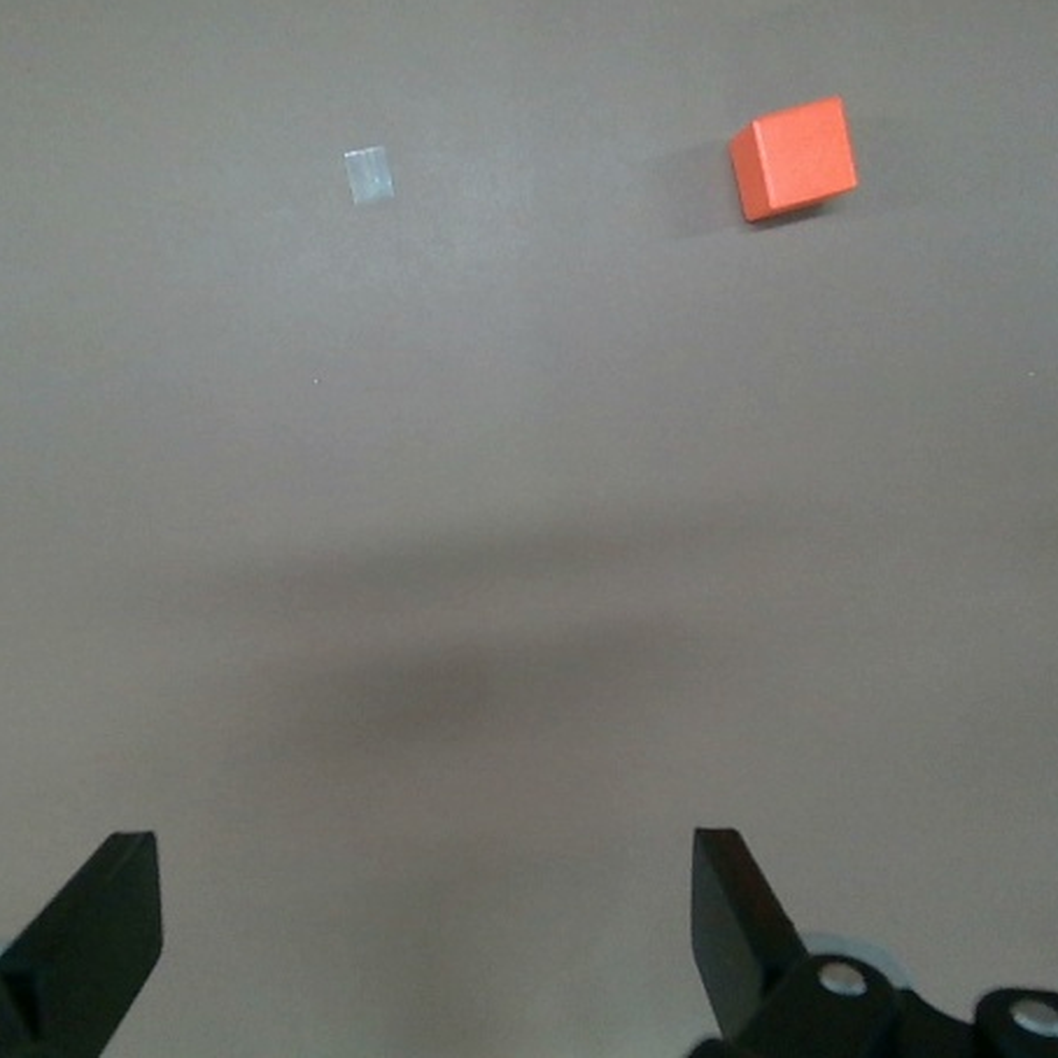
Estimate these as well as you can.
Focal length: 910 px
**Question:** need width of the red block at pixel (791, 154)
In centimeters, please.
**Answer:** Approx. 5.9 cm

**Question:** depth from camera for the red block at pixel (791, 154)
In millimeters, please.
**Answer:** Approx. 491 mm

